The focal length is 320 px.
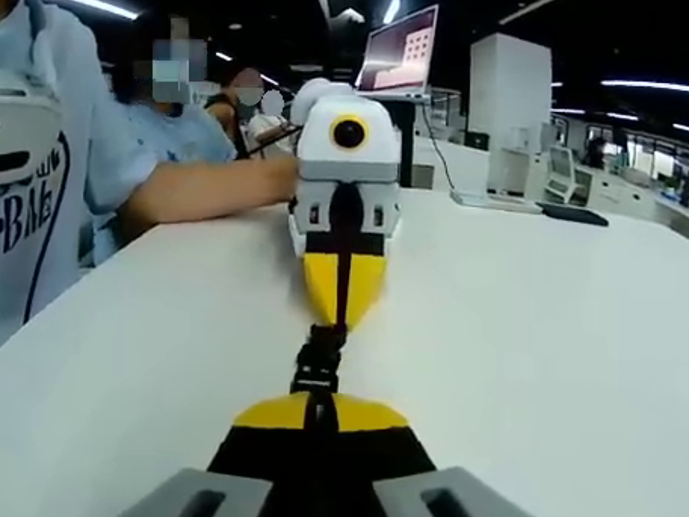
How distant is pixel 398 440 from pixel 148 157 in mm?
380

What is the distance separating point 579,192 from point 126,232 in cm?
341.0

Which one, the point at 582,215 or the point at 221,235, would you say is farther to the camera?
the point at 582,215

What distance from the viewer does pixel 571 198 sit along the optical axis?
253.1cm

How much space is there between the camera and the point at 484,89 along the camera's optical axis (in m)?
3.977

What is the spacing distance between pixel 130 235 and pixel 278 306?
0.941 ft

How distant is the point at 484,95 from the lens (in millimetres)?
4020

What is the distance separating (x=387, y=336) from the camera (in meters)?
0.177

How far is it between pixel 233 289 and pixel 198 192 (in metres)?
0.176

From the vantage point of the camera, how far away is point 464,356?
6.34 inches

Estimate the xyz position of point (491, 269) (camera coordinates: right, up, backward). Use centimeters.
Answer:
(13.2, -1.0, -26.3)

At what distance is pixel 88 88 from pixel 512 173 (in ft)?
14.606

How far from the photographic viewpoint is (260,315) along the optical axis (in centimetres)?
19.1

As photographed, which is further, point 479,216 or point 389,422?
point 479,216

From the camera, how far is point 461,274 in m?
0.254

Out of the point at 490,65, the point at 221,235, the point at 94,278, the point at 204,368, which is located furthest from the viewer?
the point at 490,65

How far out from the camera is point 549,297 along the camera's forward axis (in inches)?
8.60

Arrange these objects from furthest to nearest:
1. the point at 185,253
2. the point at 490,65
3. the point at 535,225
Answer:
the point at 490,65, the point at 535,225, the point at 185,253

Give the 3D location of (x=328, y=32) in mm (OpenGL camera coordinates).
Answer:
(-54, 998, -1144)

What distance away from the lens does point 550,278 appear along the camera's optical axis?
0.247 metres

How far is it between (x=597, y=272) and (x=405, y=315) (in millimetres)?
243

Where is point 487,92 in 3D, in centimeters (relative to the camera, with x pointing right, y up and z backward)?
(214.9, 243.0, -390.2)

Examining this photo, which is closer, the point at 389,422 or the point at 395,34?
the point at 389,422
